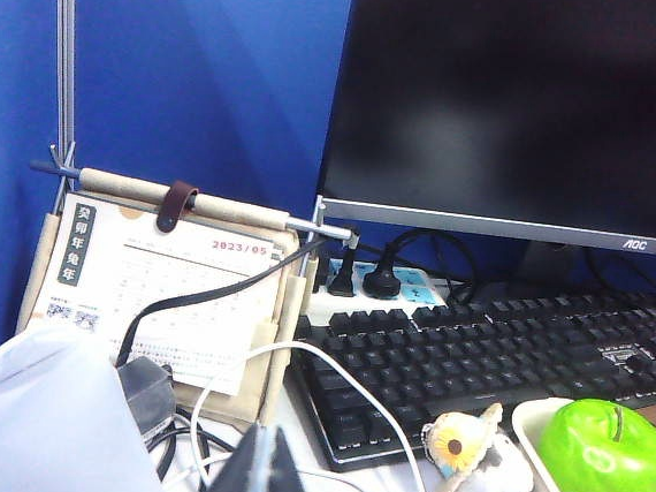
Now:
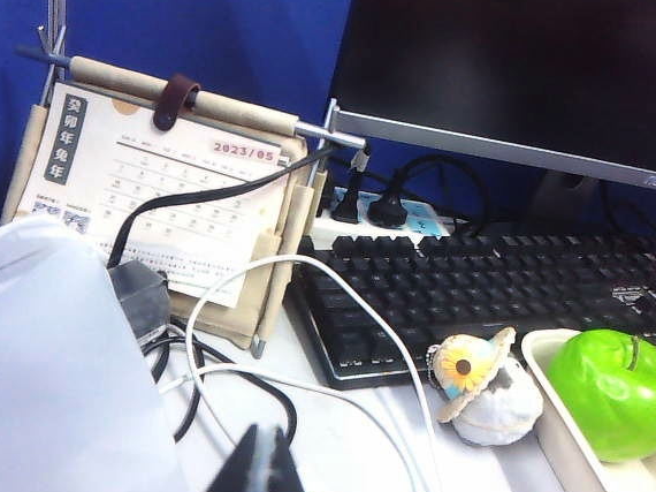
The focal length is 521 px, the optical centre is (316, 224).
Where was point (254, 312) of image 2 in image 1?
[255, 399]
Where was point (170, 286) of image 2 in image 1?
[176, 378]
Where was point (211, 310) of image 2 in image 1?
[214, 399]
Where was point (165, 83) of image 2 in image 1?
[167, 189]
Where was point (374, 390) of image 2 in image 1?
[373, 470]
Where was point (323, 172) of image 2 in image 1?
[315, 259]
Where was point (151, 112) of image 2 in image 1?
[154, 216]
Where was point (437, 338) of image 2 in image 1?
[431, 415]
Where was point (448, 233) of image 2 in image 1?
[442, 300]
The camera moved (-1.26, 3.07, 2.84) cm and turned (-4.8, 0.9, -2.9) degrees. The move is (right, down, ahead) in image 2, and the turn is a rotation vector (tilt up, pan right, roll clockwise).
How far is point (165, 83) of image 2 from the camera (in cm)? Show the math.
Match in image 1: (167, 189)
Lens distortion: small
Without the rotation = (167, 189) rotated by (4.8, -0.9, 2.9) degrees = (160, 137)
Parallax in y = 137 - 83 = 54 px
Pixels from centre = 137 - 224 = -87 px
Depth = (focal length * move down - pixels from centre * move ahead) / parallax = (521 * 3.07 - (-87) * 2.84) / 54 = (1599.47 - (-247.08)) / 54 = 1846.55 / 54 = 34.2 cm
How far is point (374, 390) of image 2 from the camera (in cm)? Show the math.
Match in image 1: (373, 470)
Lens distortion: small
Without the rotation = (373, 470) rotated by (4.8, -0.9, 2.9) degrees = (352, 420)
Parallax in y = 420 - 390 = 30 px
Pixels from centre = 420 - 224 = 196 px
Depth = (focal length * move down - pixels from centre * move ahead) / parallax = (521 * 3.07 - 196 * 2.84) / 30 = (1599.47 - 556.64) / 30 = 1042.83 / 30 = 34.8 cm
